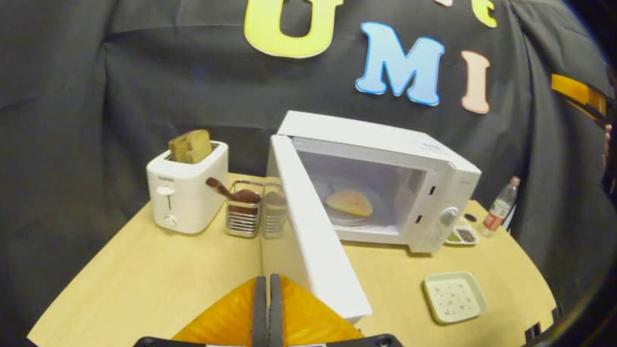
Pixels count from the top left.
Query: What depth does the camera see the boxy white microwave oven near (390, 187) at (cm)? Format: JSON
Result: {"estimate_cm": 69.6}
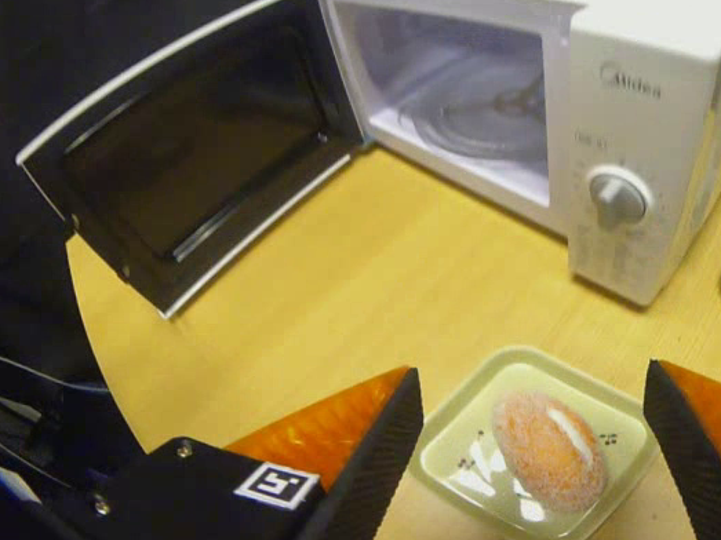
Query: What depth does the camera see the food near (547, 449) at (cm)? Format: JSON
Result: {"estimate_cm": 23.2}
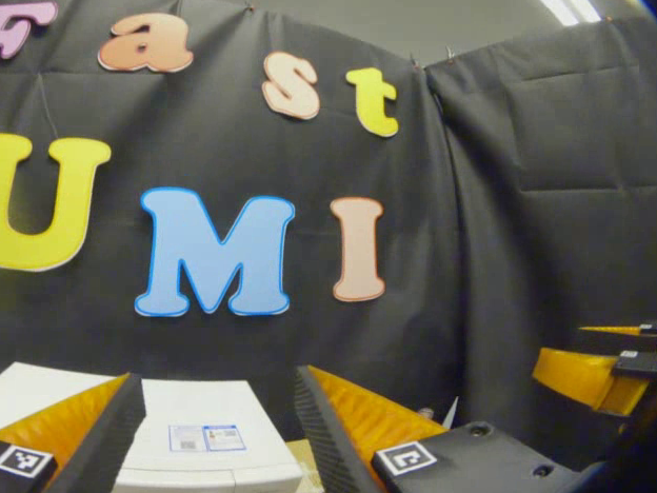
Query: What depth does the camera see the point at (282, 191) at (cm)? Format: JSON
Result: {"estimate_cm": 84.2}
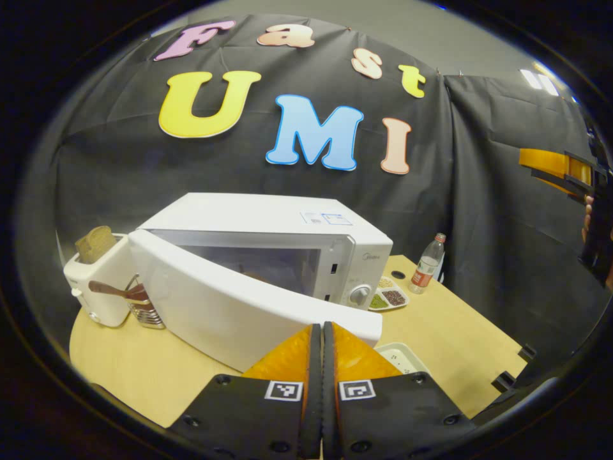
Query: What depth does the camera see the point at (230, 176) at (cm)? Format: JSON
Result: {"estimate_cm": 65.2}
